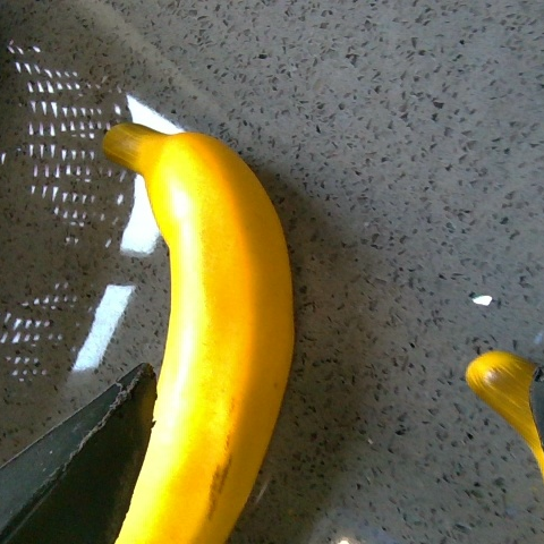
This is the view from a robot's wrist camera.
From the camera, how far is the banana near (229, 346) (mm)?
126
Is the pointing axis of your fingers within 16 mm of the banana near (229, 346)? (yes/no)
no
